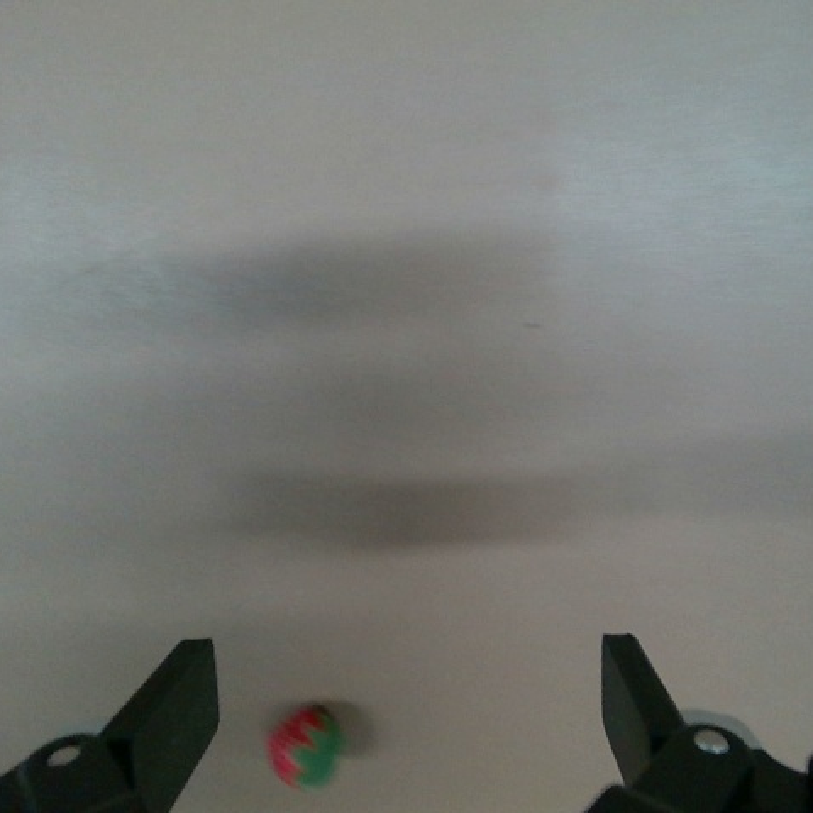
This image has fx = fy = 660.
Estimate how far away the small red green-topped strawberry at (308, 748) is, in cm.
28.7
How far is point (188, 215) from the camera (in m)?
0.259
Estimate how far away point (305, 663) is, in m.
0.306
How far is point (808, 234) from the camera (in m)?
0.236
